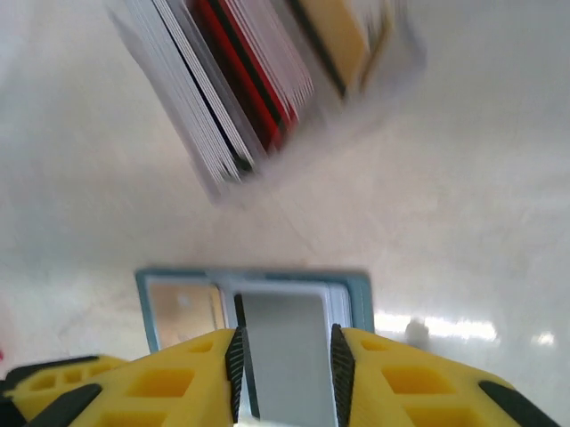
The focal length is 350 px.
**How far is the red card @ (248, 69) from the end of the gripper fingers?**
9.9 cm

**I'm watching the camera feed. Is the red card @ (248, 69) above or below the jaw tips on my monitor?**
above

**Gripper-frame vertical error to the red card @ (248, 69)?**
up by 6.3 cm

